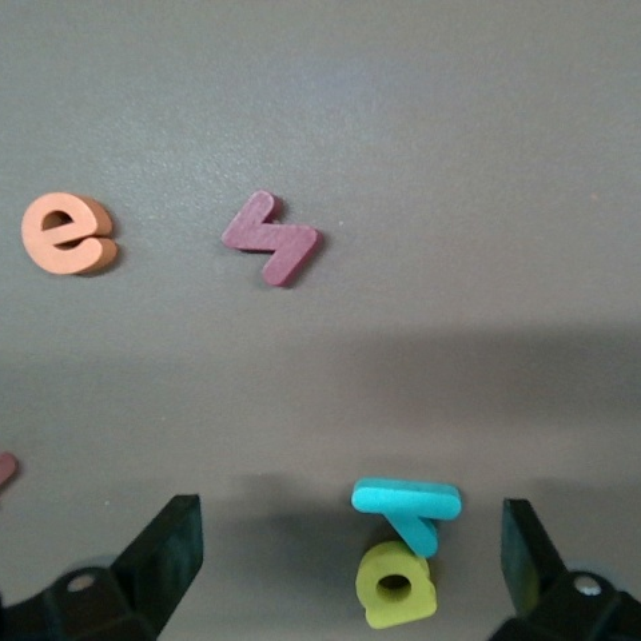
The gripper's remaining advance to be level with the yellow-green round-bowl letter located at [397, 585] is 0.009 m.
The displacement from the fingertips to the teal y-shape located at [407, 502] in the end-effector frame is 0.016 m to the right, 0.001 m up and 0.003 m forward.
Measured left/right from the fingertips, the yellow-green round-bowl letter located at [397, 585] sits 0.013 m to the right.
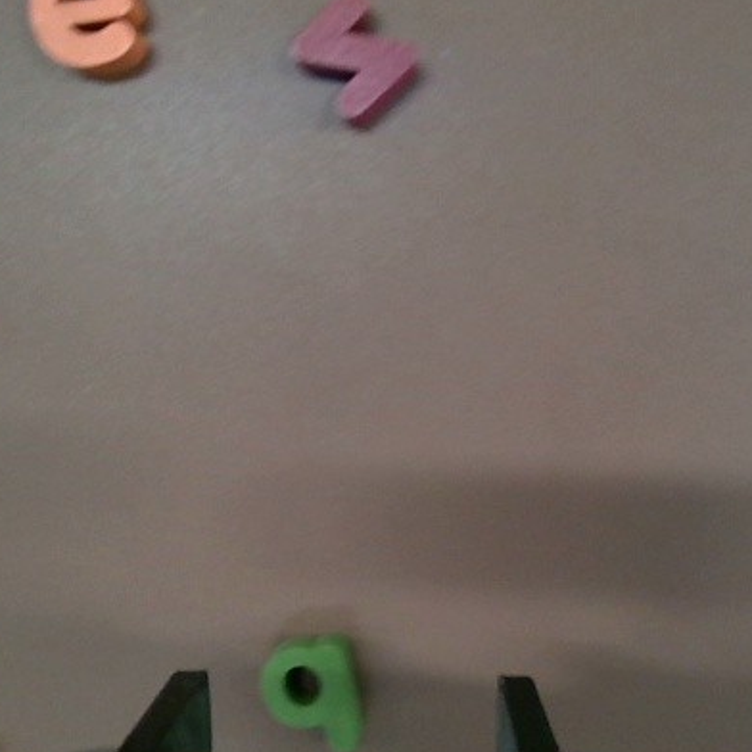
The gripper's remaining advance to be level with the green bowl-and-stem letter located at [309, 691] is 0.045 m.
Measured left/right from the fingertips, the green bowl-and-stem letter located at [309, 691] sits 0.016 m to the left.
